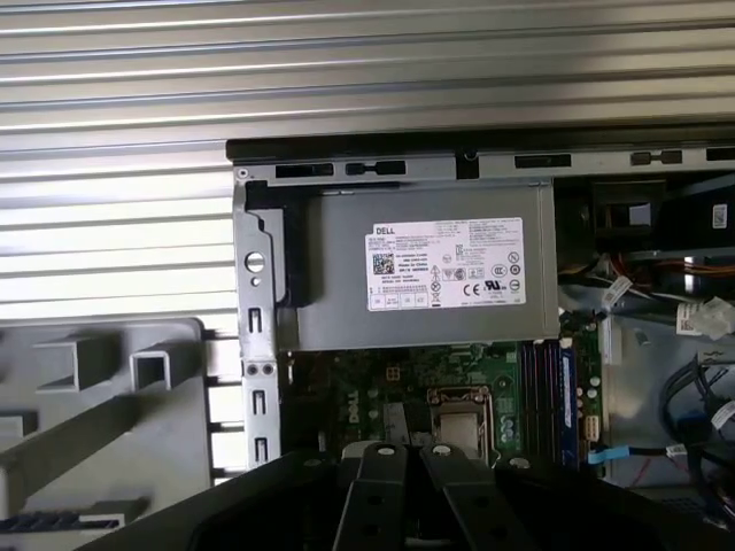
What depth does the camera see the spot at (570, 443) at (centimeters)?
34.8 cm
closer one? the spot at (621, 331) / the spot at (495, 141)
The spot at (495, 141)
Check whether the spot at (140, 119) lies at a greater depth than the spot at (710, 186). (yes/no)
Yes
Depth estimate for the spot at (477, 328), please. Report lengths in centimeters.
22.4 cm
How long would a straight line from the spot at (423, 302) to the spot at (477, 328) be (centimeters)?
3.0 cm
